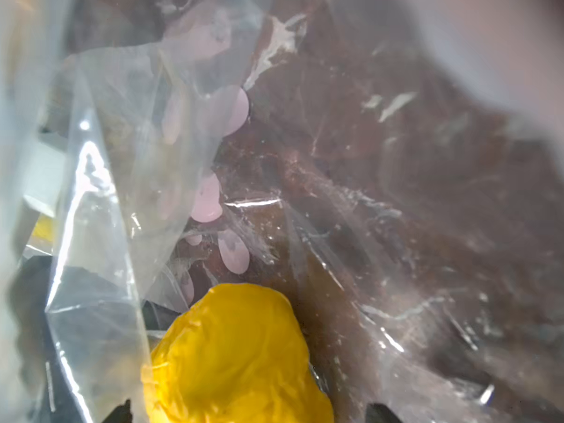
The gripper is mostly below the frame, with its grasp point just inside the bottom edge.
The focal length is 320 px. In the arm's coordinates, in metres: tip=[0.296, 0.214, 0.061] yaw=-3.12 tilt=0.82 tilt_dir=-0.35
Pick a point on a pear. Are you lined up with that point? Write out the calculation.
Pear: at (237, 377)
Spot straight below the gripper: (340, 352)
Offset right in the picture ≈ -0.019 m
Offset up in the picture ≈ -0.002 m
Picture right, in the arm's axes = (cos(yaw), sin(yaw)) = (cos(-3.12), sin(-3.12)) = (-1.000, -0.022)
Picture up, in the arm's axes = (-sin(yaw), cos(yaw)) = (0.022, -1.000)
Move = offset right × picture right + offset up × picture up = -0.019 × (-1.000, -0.022) + (-0.002) × (0.022, -1.000) = (0.019, 0.002) m
New position = tip + move = (0.296, 0.214) + (0.019, 0.002) = (0.315, 0.216) m
Distance to move = √(0.019² + 0.002²) = 0.019 m
Lined up (within 0.02 m)? 0.019 < 0.02, so yes
